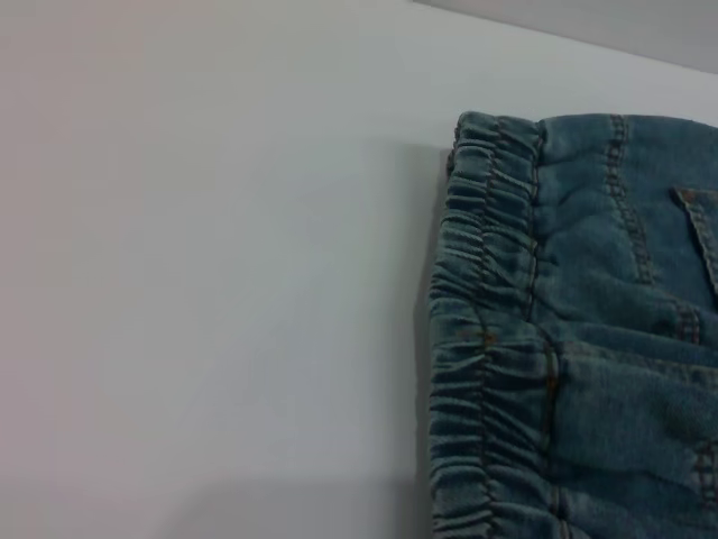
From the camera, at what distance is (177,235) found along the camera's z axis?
1.086 feet

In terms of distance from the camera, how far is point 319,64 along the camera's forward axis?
402mm

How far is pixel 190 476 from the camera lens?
0.911 feet

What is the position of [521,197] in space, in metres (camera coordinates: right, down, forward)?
(0.091, -0.041, 0.369)

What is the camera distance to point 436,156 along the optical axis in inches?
15.18

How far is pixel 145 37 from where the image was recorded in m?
0.39

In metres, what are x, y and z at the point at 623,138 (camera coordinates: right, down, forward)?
(0.157, -0.078, 0.399)

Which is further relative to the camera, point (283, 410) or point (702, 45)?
point (702, 45)

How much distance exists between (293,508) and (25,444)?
0.11m

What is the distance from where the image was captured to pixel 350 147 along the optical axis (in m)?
0.38

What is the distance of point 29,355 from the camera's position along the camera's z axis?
29.0cm

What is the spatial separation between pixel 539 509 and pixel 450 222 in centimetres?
14.6

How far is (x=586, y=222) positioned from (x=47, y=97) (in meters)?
0.29

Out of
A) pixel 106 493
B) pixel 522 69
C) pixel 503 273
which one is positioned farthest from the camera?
pixel 522 69

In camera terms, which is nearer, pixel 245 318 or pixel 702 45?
pixel 245 318

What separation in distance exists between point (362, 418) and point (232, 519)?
69 mm

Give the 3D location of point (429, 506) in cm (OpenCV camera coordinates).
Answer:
(3.3, 9.9, 29.1)

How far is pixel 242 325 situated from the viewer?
0.32 metres

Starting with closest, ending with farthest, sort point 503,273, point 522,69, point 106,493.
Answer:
point 106,493, point 503,273, point 522,69

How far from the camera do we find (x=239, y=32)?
1.335 feet

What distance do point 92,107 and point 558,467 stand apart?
286 mm

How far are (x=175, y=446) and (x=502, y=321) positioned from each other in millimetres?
155

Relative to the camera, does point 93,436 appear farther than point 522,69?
No
